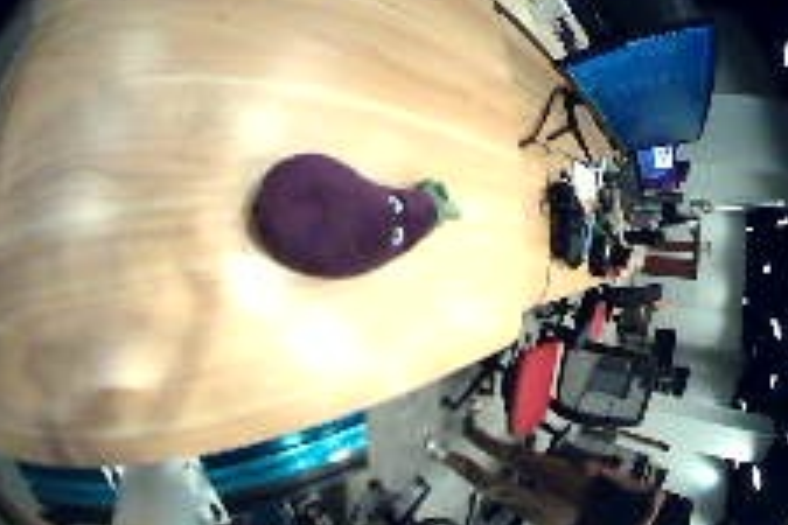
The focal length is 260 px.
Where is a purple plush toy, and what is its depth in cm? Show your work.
Position in the image: (334, 225)
Endpoints: (323, 275), (357, 176)
Size in pixels = √((357 - 323)² + (275 - 176)²) = 105 px
Physical size ≈ 7.2 cm
Distance from the camera = focal length × physical size / size in pixels = 260 × 7.2 / 105 = 17.8 cm
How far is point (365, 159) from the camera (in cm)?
24.9
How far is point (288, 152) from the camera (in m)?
0.20
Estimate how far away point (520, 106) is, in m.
0.51
